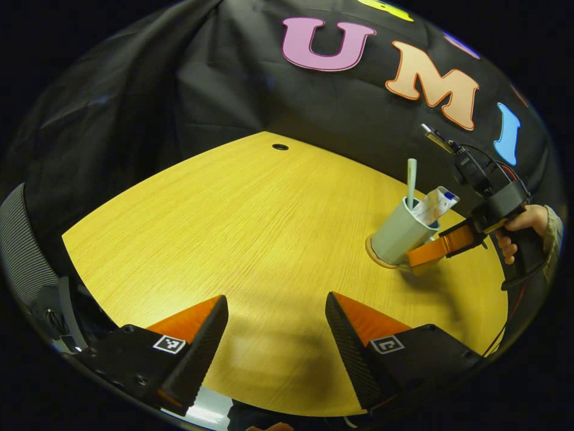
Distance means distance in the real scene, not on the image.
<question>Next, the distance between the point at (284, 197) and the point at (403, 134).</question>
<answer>about 47.4cm</answer>
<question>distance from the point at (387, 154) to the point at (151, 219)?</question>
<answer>about 68.2cm</answer>
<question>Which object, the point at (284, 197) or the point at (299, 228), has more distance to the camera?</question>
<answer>the point at (284, 197)</answer>
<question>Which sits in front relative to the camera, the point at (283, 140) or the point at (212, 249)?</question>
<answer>the point at (212, 249)</answer>
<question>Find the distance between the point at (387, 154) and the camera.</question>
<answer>about 56.2cm</answer>
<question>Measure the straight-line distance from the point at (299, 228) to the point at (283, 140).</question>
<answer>about 44.6cm</answer>
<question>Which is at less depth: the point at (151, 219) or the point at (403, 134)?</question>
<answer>the point at (151, 219)</answer>
